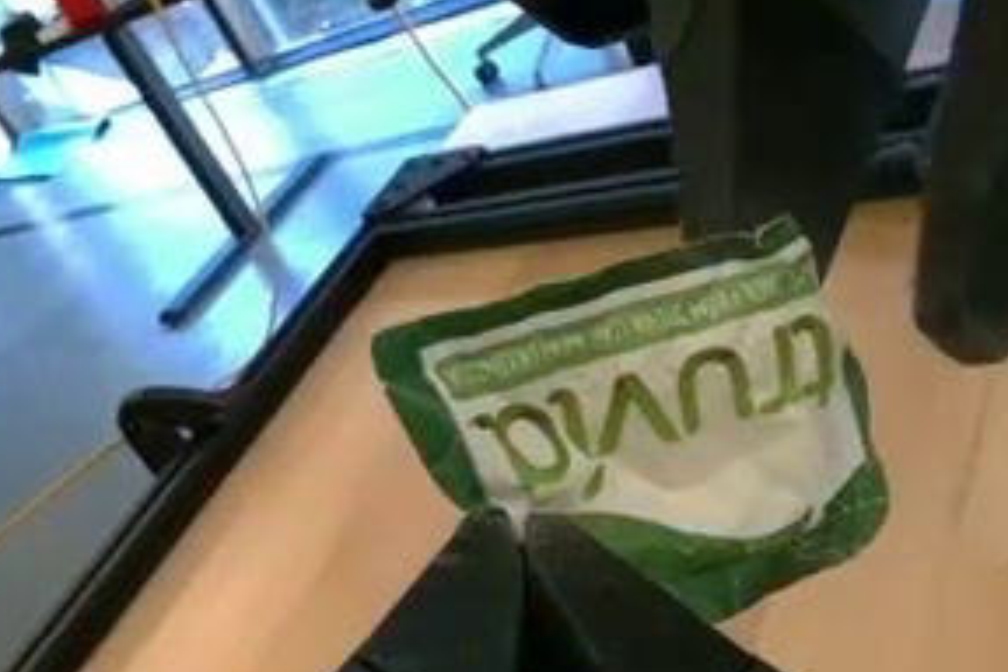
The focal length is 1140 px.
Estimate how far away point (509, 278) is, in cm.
57.4
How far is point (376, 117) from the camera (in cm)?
332.7
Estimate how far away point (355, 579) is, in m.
0.454
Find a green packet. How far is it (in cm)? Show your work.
Position in the image: (638, 400)
Opposite edges: (458, 501), (865, 385)
Size in pixels = √((865 − 458)² + (501 − 385)²) = 423 px
Actual size ≈ 4.6 cm
Distance = focal length × actual size / size in pixels = 1140 × 4.6 / 423 = 12.4 cm
